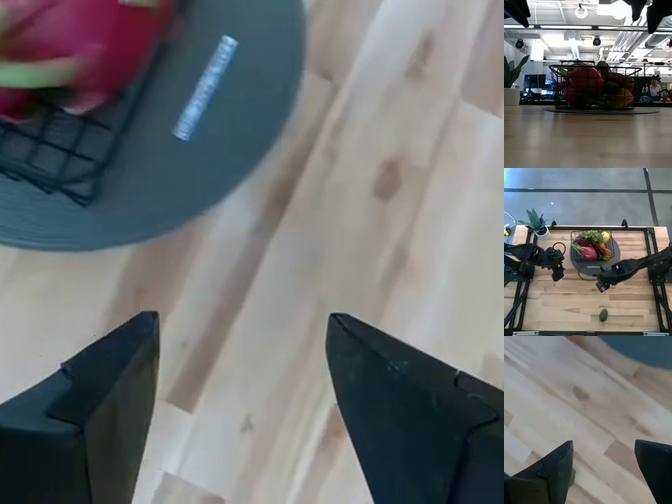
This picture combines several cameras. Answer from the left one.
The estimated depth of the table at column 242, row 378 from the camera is 313 mm.
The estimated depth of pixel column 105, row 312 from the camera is 304 mm.
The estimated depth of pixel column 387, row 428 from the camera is 81 mm.
